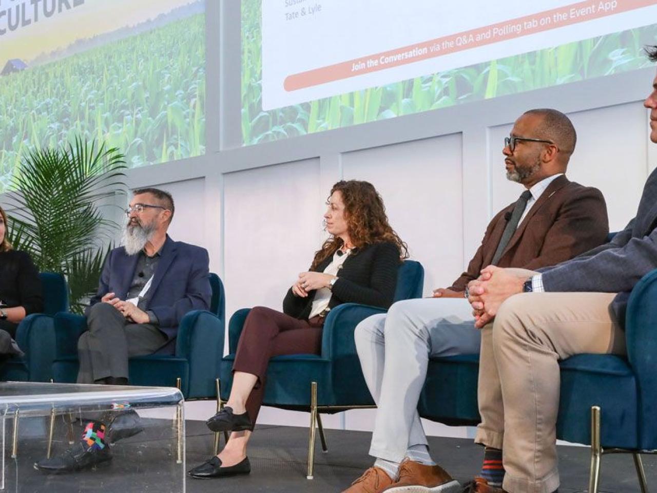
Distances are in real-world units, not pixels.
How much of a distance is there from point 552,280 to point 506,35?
209 cm

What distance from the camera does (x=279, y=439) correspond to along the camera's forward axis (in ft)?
14.5

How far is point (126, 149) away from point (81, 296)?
44.4 inches

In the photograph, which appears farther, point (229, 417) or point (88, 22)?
point (88, 22)

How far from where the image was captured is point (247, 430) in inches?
118

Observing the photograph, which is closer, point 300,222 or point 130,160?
point 300,222

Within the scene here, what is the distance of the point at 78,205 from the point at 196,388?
264cm

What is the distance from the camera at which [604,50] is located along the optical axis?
364 centimetres

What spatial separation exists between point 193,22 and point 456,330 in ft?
12.7

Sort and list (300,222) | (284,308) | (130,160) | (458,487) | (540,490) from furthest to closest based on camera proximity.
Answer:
(130,160), (300,222), (284,308), (458,487), (540,490)

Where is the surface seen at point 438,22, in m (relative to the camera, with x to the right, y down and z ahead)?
(0.54, -1.10, 4.19)

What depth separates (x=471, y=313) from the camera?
2.53 meters

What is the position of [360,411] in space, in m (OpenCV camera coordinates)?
(0.17, 0.91, 4.67)

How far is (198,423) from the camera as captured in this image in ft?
17.6

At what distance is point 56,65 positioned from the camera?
6.80 meters

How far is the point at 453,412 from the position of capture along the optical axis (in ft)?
8.06

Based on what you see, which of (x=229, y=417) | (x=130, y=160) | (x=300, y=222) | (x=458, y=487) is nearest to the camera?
(x=458, y=487)

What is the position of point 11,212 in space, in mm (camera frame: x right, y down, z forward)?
(-2521, -272, 6746)

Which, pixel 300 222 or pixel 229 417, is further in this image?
pixel 300 222

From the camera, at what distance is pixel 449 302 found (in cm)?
255

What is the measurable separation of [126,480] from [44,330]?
2.35 meters

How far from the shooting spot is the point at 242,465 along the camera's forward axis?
309 cm

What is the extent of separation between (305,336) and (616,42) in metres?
1.82
